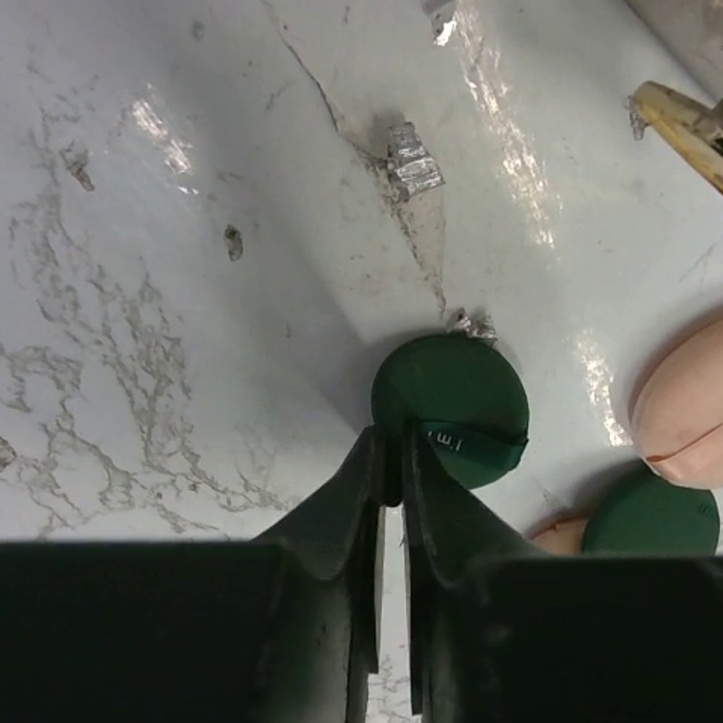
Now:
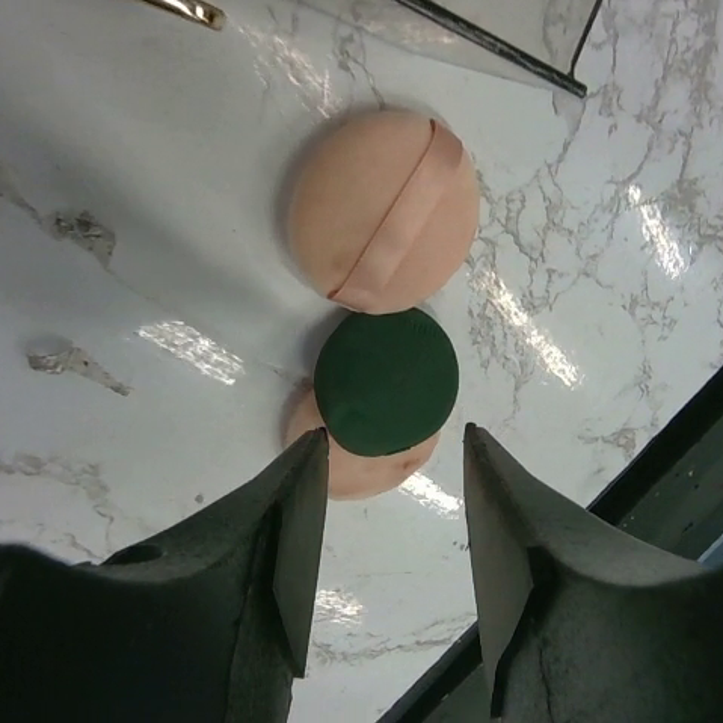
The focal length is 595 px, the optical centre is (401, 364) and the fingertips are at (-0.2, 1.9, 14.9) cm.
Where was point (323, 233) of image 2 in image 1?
[684, 403]
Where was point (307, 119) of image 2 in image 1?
[720, 290]
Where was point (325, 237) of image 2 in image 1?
[683, 408]
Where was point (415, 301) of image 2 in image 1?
[714, 485]
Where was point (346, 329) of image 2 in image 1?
[637, 486]
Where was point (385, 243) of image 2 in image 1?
out of view
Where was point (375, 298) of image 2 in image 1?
[683, 472]
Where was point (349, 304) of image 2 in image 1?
[657, 468]
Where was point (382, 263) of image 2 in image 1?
[715, 447]
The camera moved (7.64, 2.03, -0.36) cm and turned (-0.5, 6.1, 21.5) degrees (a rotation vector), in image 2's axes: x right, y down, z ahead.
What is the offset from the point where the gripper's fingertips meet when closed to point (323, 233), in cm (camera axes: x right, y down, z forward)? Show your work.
Same point in image 1: (684, 403)
Lens distortion: small
With the camera's turn undone = (684, 403) rotated by (0.5, -6.1, -21.5) degrees = (605, 306)
Shift in x = 605 - 323 = 282 px
Pixels from centre = 605 - 401 = 204 px
Depth = (focal length * move right - pixels from centre * move ahead) / shift = (595 * 7.64 - 204 * (-0.36)) / 282 = (4545.8 - (-73.44)) / 282 = 4619.24 / 282 = 16.4 cm
Right of the camera = (x - centre x) * depth / focal length = (323 - 401) * 16.4 / 595 = -2.1 cm
Down from the camera = (y - centre y) * depth / focal length = (233 - 364) * 16.4 / 595 = -3.6 cm
From the fingertips = (right, down, depth) - fingertips = (-2.1, -3.6, 16.4) - (-0.2, 1.9, 14.9) = (-1.9, -5.5, 1.5) cm
Would the fingertips close on that exact spot? no
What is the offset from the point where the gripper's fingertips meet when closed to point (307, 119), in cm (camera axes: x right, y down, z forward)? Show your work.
Same point in image 1: (720, 290)
Lens distortion: small
With the camera's turn undone = (720, 290) rotated by (0.5, -6.1, -21.5) degrees = (597, 193)
Shift in x = 597 - 307 = 290 px
Pixels from centre = 597 - 401 = 196 px
Depth = (focal length * move right - pixels from centre * move ahead) / shift = (595 * 7.64 - 196 * (-0.36)) / 290 = (4545.8 - (-70.56)) / 290 = 4616.36 / 290 = 15.9 cm
Right of the camera = (x - centre x) * depth / focal length = (307 - 401) * 15.9 / 595 = -2.5 cm
Down from the camera = (y - centre y) * depth / focal length = (119 - 364) * 15.9 / 595 = -6.5 cm
From the fingertips = (right, down, depth) - fingertips = (-2.5, -6.5, 15.9) - (-0.2, 1.9, 14.9) = (-2.3, -8.4, 1.0) cm
Would the fingertips close on that exact spot? no
